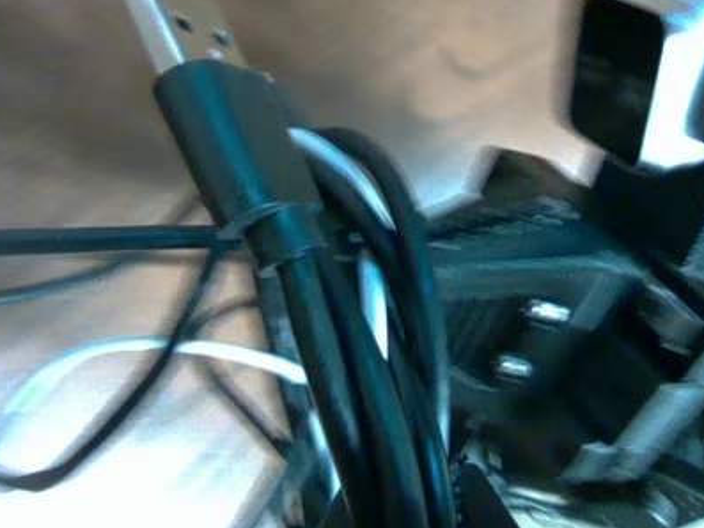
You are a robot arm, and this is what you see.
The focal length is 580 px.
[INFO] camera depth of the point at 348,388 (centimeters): 7.2
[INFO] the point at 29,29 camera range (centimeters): 22.4
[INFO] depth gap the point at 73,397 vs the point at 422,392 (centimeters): 14.9
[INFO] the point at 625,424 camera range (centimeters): 15.2
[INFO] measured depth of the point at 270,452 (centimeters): 28.8
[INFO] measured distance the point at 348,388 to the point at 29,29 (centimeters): 21.6
